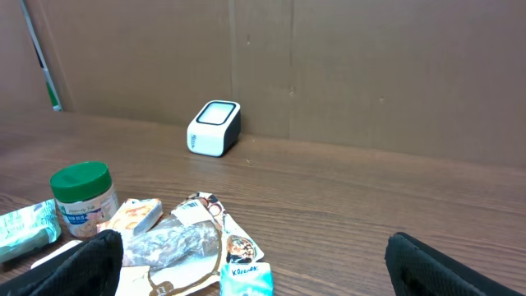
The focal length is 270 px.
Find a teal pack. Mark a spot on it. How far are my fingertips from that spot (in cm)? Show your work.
Where the fingertips would meet: pixel (260, 244), depth ≈ 9.5 cm
Teal pack: pixel (245, 278), depth ≈ 26.6 cm
Forward = object depth - fingertip depth = 26.6 - 9.5 = 17.1 cm
Right of the fingertips ≈ -1.5 cm
Down from the fingertips ≈ 9.7 cm
Distance = sqrt(forward^2 + right^2 + down^2) = sqrt(17.1^2 + (-1.5)^2 + 9.7^2) = 19.7 cm
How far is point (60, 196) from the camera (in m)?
0.326
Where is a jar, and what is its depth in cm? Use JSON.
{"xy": [80, 183], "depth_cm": 32.8}
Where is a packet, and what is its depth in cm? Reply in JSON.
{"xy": [29, 227], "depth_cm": 33.3}
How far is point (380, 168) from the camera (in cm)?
51.7
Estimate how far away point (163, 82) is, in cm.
72.2
